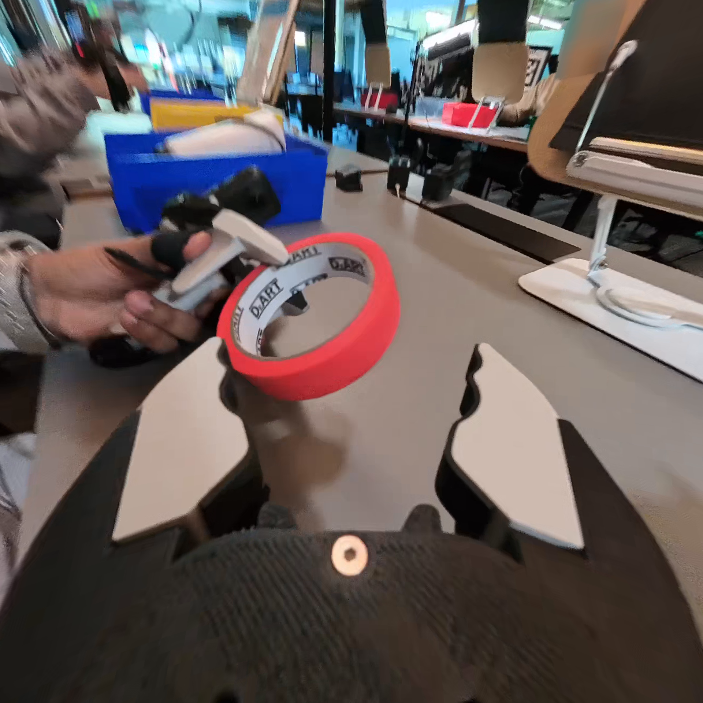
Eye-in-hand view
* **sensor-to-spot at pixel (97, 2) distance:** 90.5 in
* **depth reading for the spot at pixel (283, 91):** 132.1 in
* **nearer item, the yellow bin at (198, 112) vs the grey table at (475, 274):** the grey table
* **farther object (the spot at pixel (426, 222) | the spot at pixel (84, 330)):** the spot at pixel (426, 222)
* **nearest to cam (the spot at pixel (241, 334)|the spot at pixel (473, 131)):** the spot at pixel (241, 334)
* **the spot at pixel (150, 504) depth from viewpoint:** 2.4 in
